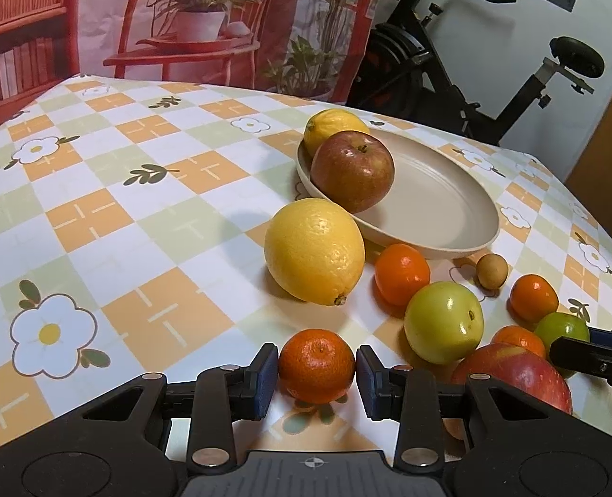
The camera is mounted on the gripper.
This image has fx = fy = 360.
distance camera the mandarin at pixel (316,366)
Round it.
Answer:
14 cm.
What's the distance to the apple at pixel (353,171) from the camera position? Round it.
Answer:
24 cm.
Is it pixel (411,155) or pixel (301,286) that's closer to the camera?
Answer:
Pixel (301,286).
I want to know how far pixel (387,70) is from the camera. Round it.
Answer:
127 cm.
